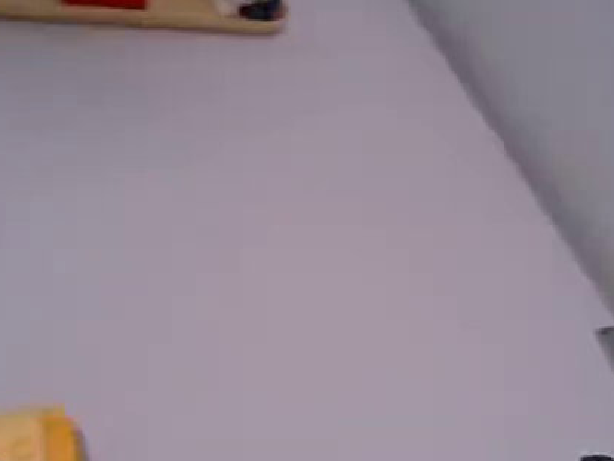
Measure the spot at pixel (461, 272) to the spot at pixel (186, 14), straight line.
1: 77.3 cm
2: 19.3 cm
3: 30.6 cm
4: 48.6 cm
3
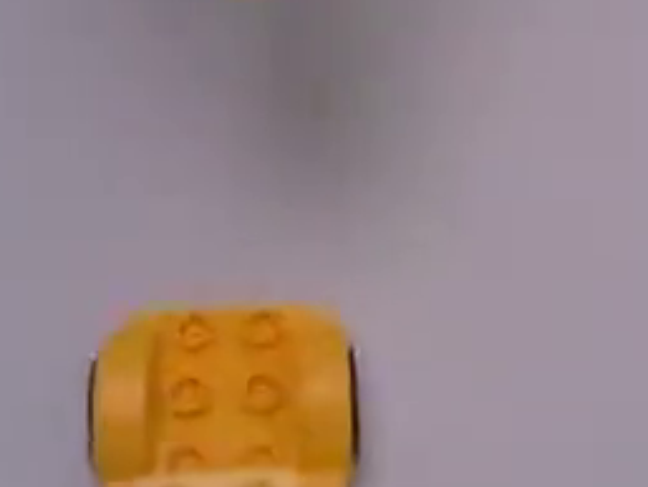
Measure the spot at pixel (573, 41) to the spot at pixel (316, 440), straight line.
1: 17.2 cm
2: 53.6 cm
3: 30.3 cm
4: 94.7 cm
1
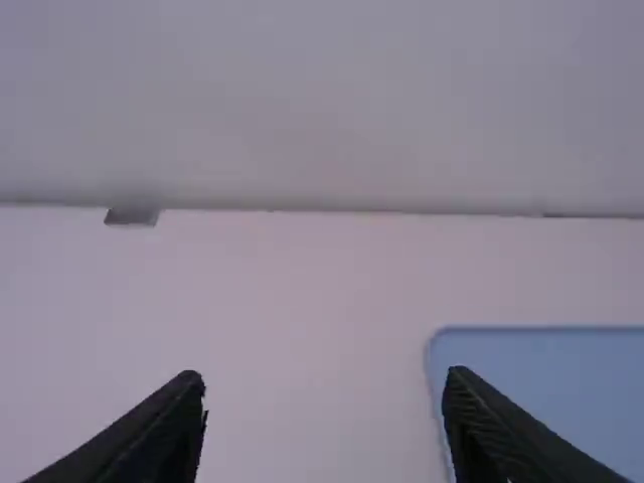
Measure the spot at pixel (541, 87) to the spot at pixel (277, 458), straight line.
1: 15.0 cm
2: 26.3 cm
3: 80.7 cm
4: 46.1 cm
4
